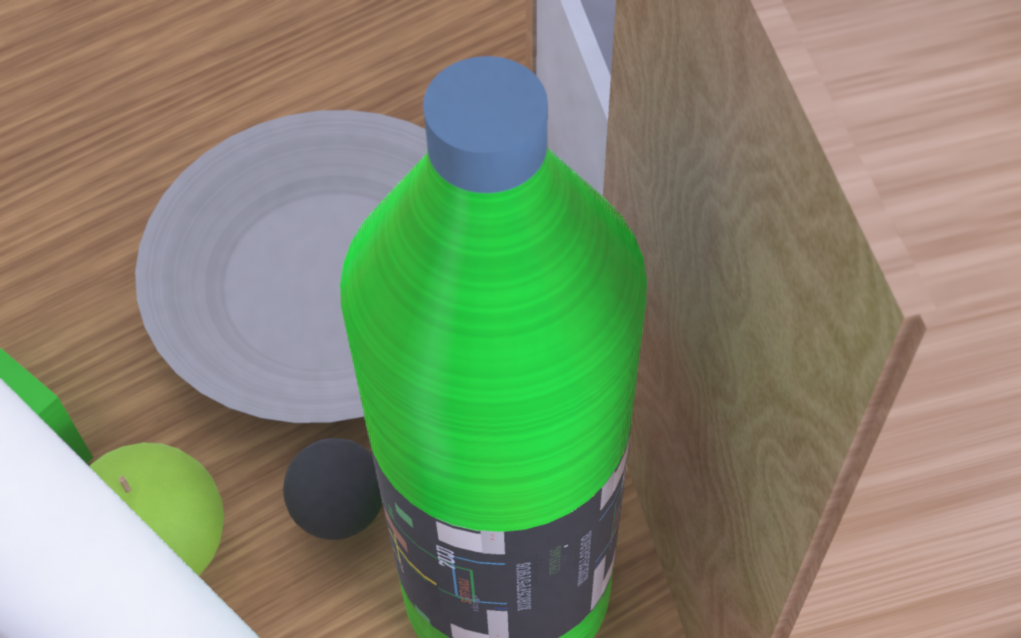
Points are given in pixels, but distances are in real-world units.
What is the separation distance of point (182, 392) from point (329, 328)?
0.240 feet

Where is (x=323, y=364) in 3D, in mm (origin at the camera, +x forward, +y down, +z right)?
(665, 21, -86)

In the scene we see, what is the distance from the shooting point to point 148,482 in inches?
22.67

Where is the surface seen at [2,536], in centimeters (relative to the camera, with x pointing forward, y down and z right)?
(29.0, 4.4, -10.2)

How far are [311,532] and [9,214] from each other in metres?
0.245

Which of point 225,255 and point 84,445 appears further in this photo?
point 225,255

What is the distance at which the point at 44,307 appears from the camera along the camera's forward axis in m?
0.688

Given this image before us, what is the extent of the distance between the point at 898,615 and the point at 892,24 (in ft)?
0.694

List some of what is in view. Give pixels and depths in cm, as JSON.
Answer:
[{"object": "ball", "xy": [333, 489], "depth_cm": 59.2}]

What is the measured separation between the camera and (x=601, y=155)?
1.984 feet

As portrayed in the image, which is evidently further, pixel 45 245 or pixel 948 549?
pixel 45 245

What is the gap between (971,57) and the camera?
333 millimetres

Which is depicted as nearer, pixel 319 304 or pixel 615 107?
pixel 615 107

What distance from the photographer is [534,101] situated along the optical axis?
0.348 metres

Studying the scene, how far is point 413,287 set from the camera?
1.248 ft

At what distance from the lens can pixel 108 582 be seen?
1.066 feet

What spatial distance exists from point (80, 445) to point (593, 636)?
0.237 m

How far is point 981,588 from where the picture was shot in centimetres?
46.7
